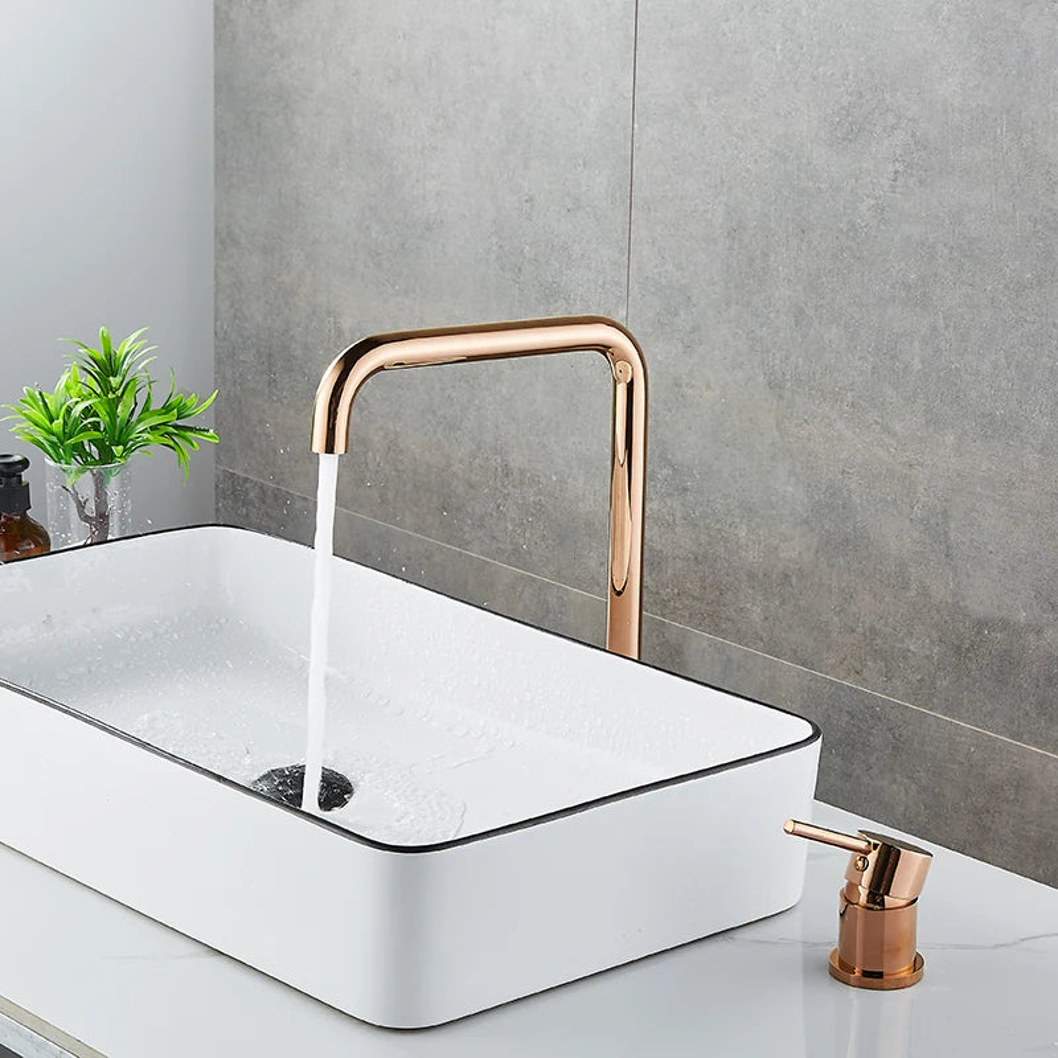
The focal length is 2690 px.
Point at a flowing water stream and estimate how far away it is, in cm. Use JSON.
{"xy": [320, 627], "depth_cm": 183.1}
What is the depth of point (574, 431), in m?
2.728
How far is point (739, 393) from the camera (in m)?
2.495
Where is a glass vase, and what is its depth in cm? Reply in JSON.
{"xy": [87, 503], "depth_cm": 223.4}
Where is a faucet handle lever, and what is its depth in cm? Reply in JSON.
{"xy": [828, 837], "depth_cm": 161.7}
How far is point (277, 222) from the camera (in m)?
3.107
